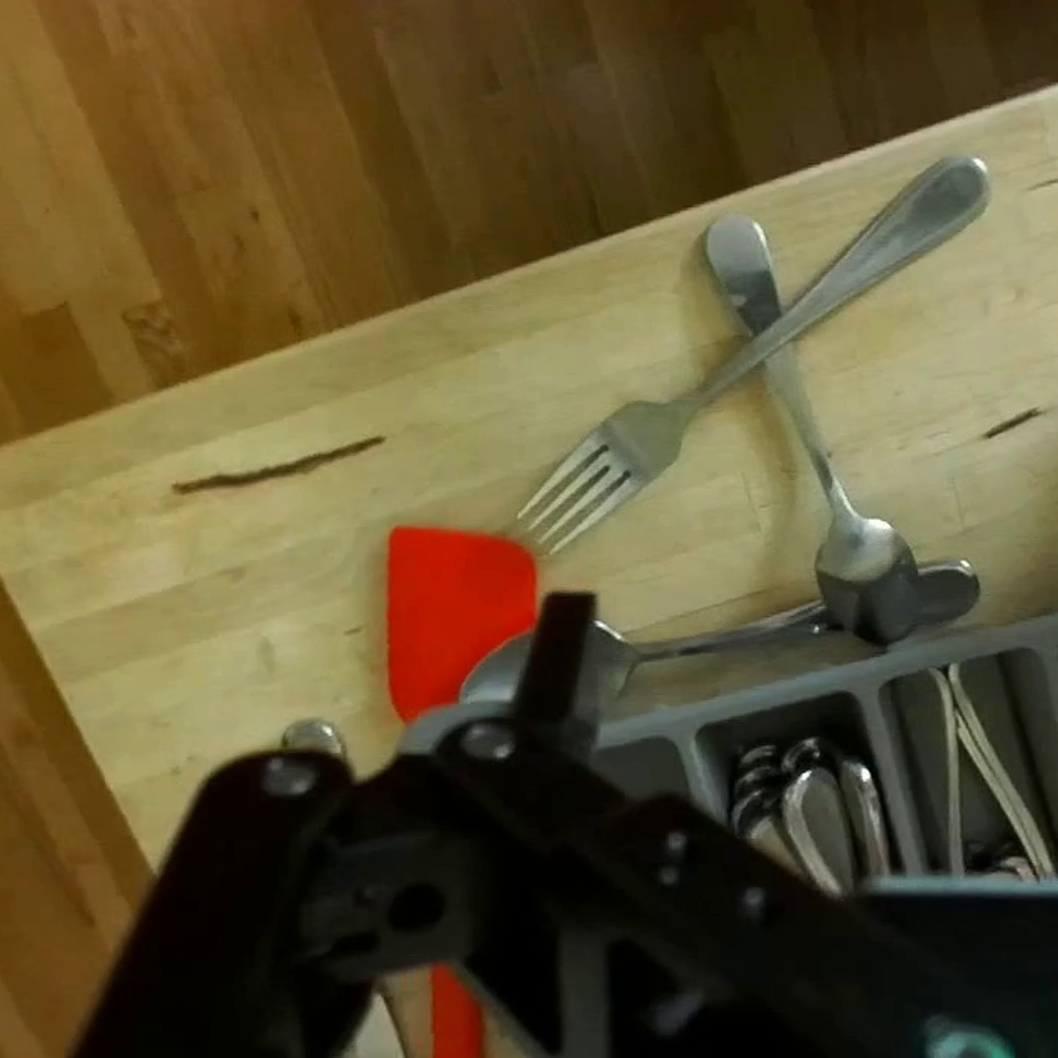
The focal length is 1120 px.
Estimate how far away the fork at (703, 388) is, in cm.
39.1
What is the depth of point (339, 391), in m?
0.402
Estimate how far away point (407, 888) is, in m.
0.113
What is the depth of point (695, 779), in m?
0.387
